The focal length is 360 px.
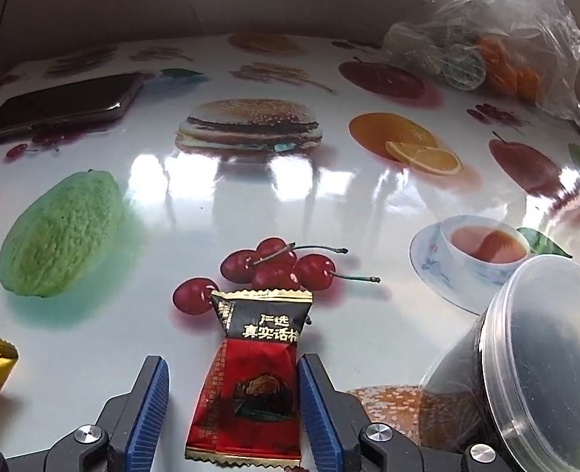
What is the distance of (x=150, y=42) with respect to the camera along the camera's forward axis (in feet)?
1.185

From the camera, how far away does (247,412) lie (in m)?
0.108

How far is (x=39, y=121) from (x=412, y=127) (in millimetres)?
288

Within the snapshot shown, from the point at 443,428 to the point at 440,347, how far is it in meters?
0.045

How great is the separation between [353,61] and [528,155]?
189mm

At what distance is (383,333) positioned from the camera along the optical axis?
0.452 ft

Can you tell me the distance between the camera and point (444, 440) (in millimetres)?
92

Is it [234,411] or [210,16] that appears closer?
[234,411]

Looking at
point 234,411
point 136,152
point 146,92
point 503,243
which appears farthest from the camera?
point 146,92

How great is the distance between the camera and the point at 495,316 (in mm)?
83

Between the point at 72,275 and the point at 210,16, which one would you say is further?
the point at 210,16

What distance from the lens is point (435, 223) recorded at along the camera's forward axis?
0.596ft

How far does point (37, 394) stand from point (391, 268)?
0.529 feet

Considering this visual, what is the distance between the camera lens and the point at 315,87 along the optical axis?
0.278m

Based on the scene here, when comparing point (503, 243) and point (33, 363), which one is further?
point (503, 243)

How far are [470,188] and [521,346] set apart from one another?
0.157 m

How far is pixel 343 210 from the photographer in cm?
18.2

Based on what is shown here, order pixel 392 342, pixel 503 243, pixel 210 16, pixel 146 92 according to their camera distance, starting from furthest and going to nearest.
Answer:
pixel 210 16 → pixel 146 92 → pixel 503 243 → pixel 392 342

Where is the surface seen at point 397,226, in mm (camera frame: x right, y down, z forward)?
(55, -6, 178)

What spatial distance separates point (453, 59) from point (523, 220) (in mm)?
203

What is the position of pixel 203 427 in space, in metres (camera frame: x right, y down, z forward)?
(-0.027, 0.063, 0.105)

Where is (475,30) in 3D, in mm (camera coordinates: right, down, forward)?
(191, -204, 279)

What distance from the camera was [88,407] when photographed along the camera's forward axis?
0.346ft
